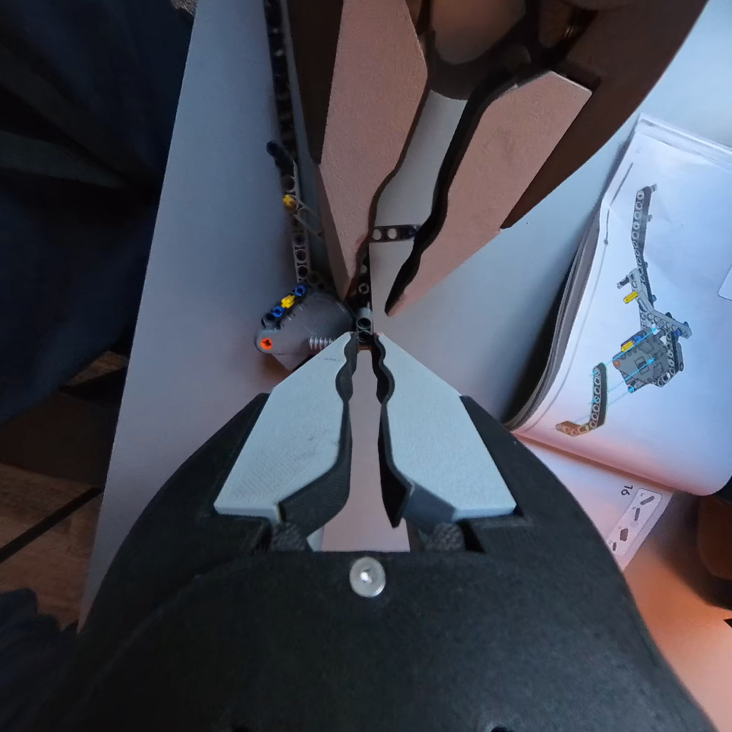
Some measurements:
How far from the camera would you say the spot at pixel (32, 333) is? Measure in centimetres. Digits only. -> 18.8
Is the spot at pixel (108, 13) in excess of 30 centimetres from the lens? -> no
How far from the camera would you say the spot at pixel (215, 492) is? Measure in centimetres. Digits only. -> 6.7
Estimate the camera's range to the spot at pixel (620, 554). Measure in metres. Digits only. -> 0.220
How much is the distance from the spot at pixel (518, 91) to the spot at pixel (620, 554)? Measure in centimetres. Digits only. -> 28.8
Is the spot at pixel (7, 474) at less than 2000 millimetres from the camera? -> yes
